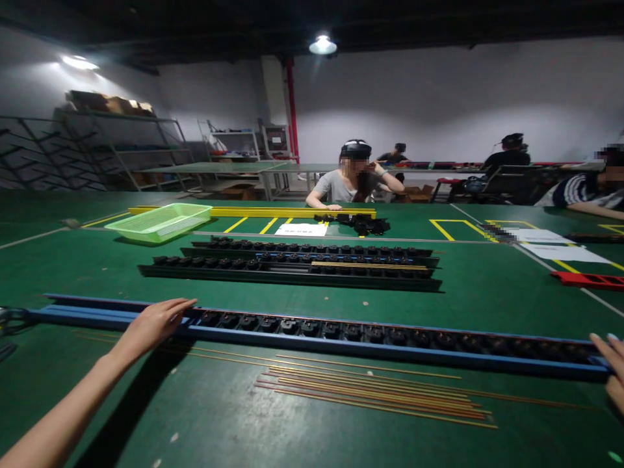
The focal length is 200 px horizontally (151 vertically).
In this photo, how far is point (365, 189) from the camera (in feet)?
4.145

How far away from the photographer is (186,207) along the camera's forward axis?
1.050 m

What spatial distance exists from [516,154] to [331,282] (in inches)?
102.67

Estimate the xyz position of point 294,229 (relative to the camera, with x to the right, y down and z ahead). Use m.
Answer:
(-0.071, -0.026, 0.901)

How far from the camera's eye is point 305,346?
14.97 inches

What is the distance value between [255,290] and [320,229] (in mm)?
439

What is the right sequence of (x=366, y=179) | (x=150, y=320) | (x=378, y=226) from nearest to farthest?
(x=150, y=320) → (x=378, y=226) → (x=366, y=179)

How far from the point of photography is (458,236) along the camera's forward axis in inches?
30.73

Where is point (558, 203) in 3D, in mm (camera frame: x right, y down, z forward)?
(1419, -236, 1061)

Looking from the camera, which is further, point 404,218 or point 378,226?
point 404,218

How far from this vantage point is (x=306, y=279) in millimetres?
534

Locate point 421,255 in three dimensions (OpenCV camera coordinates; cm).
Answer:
(33.6, 8.9, 60.0)

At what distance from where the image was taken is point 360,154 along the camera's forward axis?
1.006 metres

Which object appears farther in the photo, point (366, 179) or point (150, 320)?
point (366, 179)

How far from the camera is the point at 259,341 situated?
404 mm

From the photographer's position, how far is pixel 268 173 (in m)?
2.737

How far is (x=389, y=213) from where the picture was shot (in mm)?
1004

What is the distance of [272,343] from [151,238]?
727mm

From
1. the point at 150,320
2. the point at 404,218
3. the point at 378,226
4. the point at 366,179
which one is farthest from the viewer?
the point at 366,179

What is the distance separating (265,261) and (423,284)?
0.444 metres

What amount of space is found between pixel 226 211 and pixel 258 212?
153 millimetres

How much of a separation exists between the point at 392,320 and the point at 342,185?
3.413ft

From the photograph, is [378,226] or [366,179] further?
[366,179]
